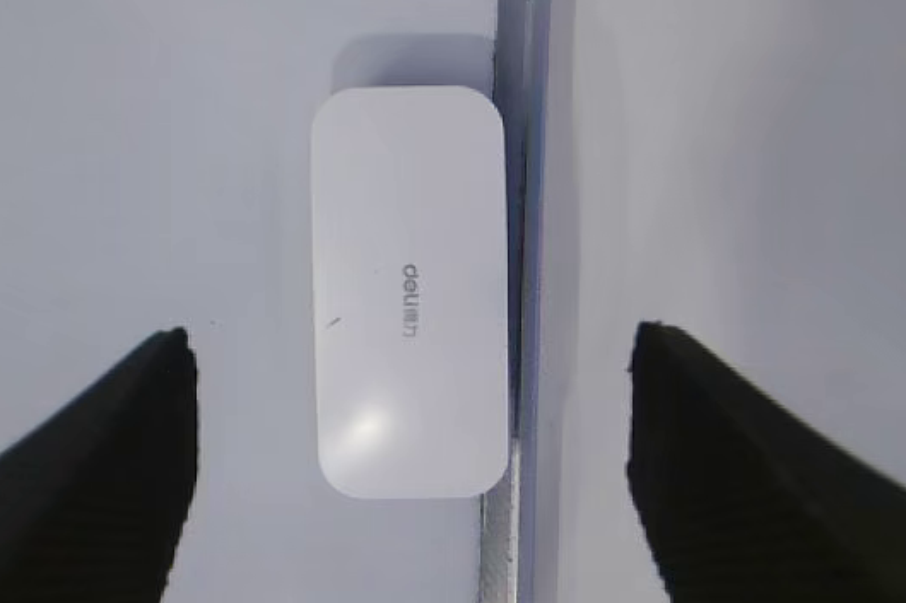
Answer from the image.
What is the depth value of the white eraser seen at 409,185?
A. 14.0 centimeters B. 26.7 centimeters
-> B
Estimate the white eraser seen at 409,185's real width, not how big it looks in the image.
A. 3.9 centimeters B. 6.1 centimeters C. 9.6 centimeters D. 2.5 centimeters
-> B
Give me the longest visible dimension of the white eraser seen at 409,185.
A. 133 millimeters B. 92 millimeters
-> A
